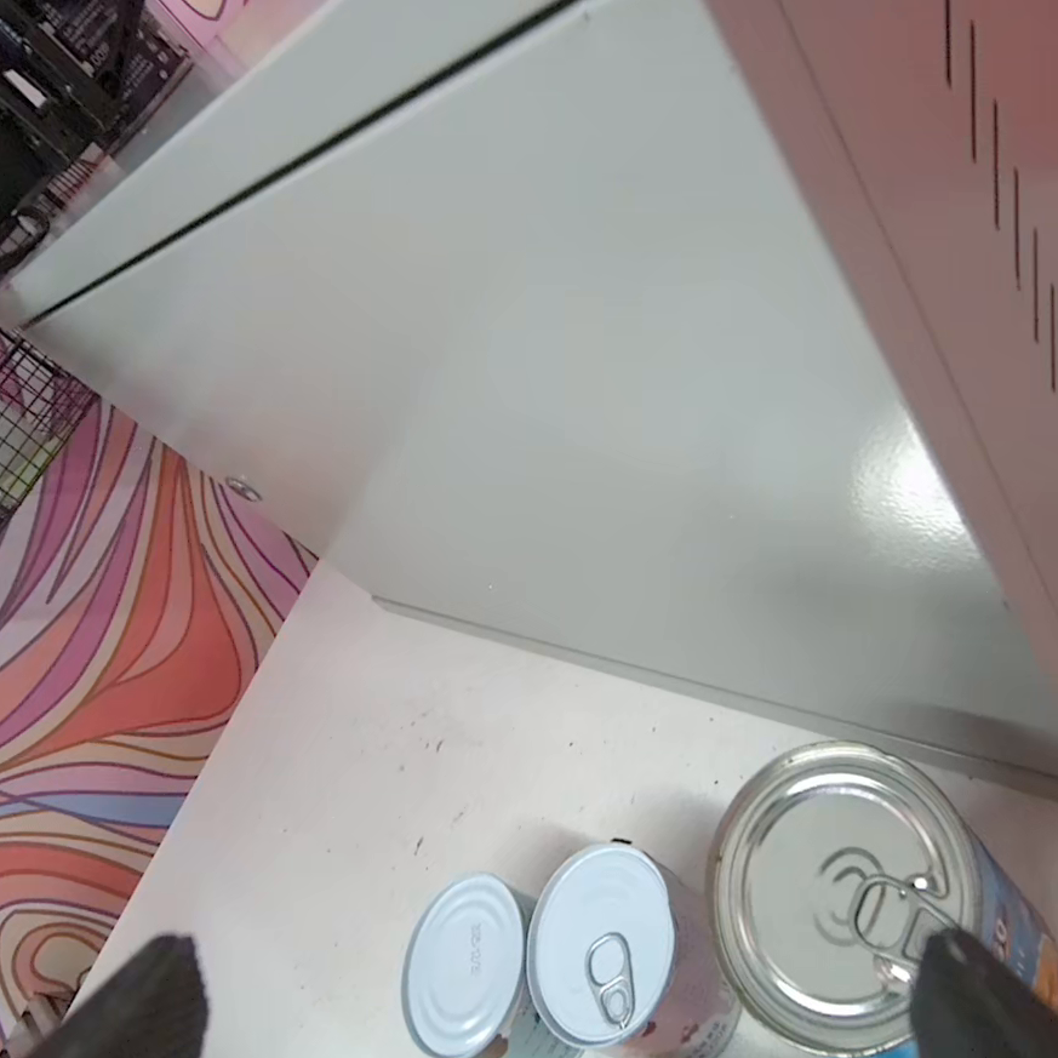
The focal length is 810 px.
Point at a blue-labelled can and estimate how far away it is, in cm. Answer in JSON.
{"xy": [850, 864], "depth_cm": 25.4}
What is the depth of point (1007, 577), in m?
0.219
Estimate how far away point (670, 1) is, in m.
0.124
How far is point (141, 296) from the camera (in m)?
0.346
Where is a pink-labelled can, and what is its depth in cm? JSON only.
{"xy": [632, 990], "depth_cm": 32.4}
